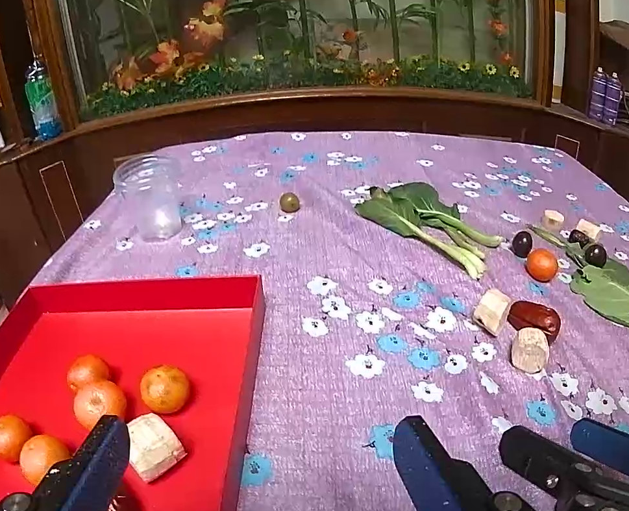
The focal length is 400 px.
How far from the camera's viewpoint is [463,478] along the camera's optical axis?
78 mm

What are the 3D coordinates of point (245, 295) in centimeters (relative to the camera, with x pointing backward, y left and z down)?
(-32.2, 5.6, 3.3)

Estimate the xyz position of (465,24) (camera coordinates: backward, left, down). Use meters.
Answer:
(-1.257, -0.593, -0.888)

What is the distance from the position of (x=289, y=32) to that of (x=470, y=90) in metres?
0.68

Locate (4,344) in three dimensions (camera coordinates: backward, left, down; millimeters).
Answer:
(-268, 273, 71)

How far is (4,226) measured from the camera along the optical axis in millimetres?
1261

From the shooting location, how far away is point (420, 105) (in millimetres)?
1319

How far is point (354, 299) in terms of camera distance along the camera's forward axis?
13.23 inches

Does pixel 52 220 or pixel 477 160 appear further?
pixel 52 220

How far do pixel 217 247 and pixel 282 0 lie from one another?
1.16m

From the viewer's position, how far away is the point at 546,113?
1.31m

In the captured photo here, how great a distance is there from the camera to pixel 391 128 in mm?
1361

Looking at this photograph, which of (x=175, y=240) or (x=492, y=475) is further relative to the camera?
(x=175, y=240)

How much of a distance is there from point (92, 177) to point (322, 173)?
3.904 feet

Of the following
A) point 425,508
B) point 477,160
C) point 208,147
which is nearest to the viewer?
point 425,508

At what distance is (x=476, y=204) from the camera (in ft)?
1.64

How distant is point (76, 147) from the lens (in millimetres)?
1290

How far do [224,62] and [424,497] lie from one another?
4.776 feet

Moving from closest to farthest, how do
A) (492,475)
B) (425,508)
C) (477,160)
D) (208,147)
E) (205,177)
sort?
(425,508)
(492,475)
(205,177)
(477,160)
(208,147)

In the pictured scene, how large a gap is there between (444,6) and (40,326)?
1.55 m

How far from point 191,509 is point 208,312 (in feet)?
0.57

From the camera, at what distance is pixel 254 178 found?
1.877ft

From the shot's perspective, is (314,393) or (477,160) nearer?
(314,393)
